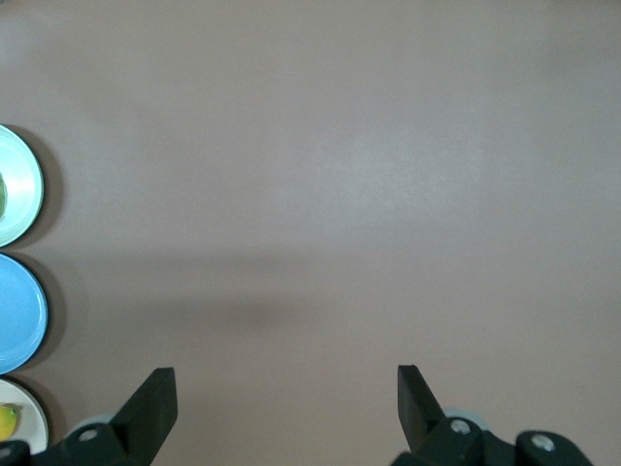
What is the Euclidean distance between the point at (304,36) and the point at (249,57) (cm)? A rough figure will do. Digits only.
9
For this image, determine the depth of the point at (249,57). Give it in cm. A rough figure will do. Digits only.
57
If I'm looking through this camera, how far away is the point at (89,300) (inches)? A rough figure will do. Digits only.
24
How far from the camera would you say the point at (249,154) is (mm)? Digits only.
583
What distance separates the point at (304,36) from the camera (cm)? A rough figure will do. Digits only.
57
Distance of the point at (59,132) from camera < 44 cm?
No
